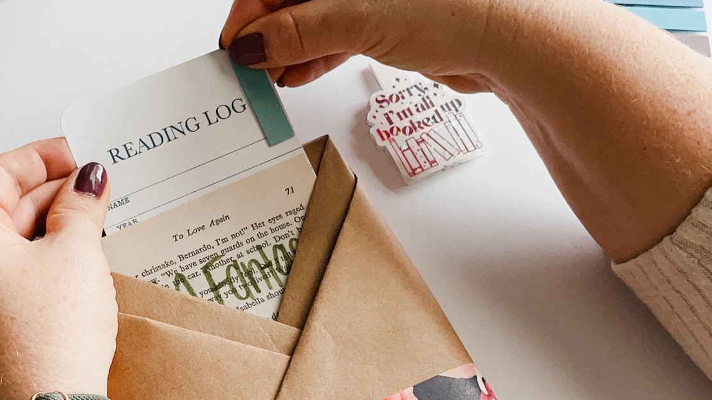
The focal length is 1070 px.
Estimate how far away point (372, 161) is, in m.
0.46
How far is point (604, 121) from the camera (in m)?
0.39
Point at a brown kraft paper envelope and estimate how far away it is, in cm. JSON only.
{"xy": [287, 395], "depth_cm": 37.5}
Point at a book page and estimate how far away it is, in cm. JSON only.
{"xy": [225, 239], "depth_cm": 40.5}
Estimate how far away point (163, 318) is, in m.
0.39
